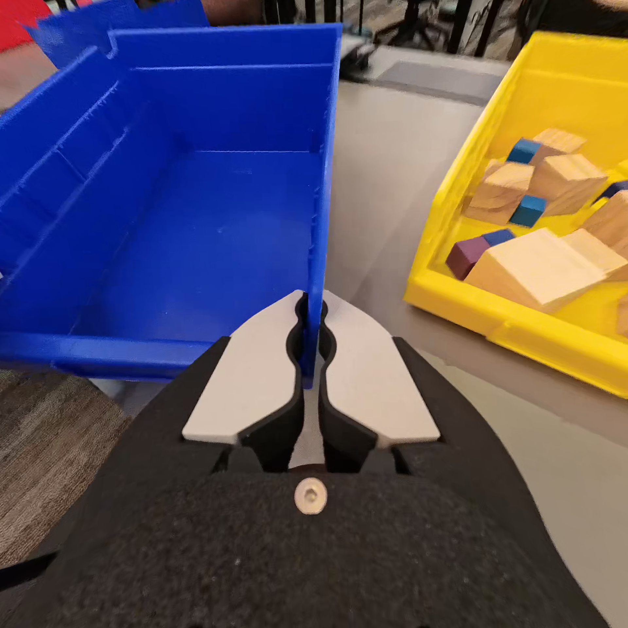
### distance the surface at <473, 81> and the surface at <413, 227>
Answer in a sentence.
The 3D distance between the surface at <473, 81> and the surface at <413, 227> comes to 0.380 m.

### Any idea how far the surface at <547, 74> is from the yellow box at <476, 312>? Answer in a sentence.
Going straight from the surface at <547, 74> to the yellow box at <476, 312> covers 0.286 m.

### What's the camera's distance to the yellow box at <476, 312>? Answer in a sentence.
Judging by eye, the yellow box at <476, 312> is 0.169 m from the camera.

### I need to know: is the surface at <68, 258> over 0.3 m from the camera?
No.

